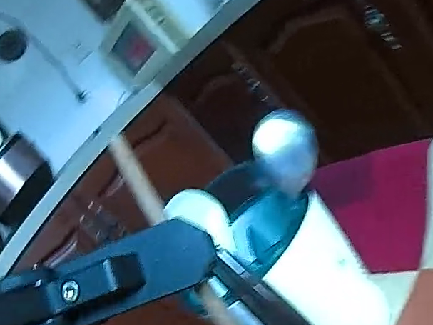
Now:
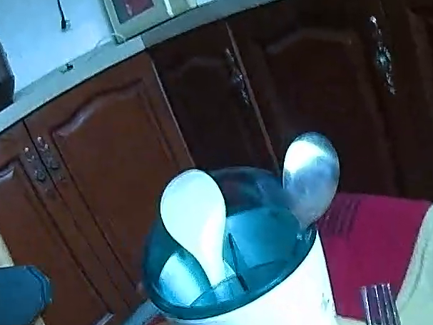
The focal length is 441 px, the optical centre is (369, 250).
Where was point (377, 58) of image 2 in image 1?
[369, 21]
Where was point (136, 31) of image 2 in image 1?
[149, 77]
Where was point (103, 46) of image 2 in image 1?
[123, 101]
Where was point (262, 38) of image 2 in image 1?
[261, 41]
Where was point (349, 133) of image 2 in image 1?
[372, 99]
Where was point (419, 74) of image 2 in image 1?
[414, 22]
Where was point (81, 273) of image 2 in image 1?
[170, 311]
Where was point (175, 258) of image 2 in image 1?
hidden
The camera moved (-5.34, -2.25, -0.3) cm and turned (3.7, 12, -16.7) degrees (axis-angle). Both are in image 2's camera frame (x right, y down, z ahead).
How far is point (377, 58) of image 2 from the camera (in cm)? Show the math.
In image 1: (369, 21)
Lens distortion: too large to triangulate
Estimated depth ≈ 74.8 cm
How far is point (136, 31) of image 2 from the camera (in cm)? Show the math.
In image 1: (149, 77)
Lens distortion: too large to triangulate
Estimated depth ≈ 129.8 cm
